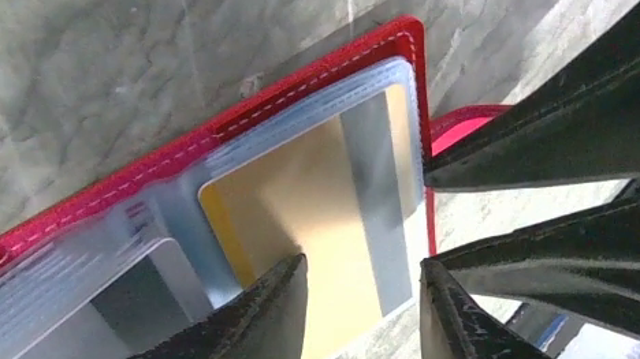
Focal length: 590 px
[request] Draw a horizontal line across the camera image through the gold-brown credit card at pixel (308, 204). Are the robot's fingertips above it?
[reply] No
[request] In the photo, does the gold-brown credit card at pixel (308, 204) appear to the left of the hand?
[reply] Yes
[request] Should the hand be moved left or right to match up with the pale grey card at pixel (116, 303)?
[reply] Left
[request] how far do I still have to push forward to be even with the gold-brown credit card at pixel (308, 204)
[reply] 0.9 centimetres
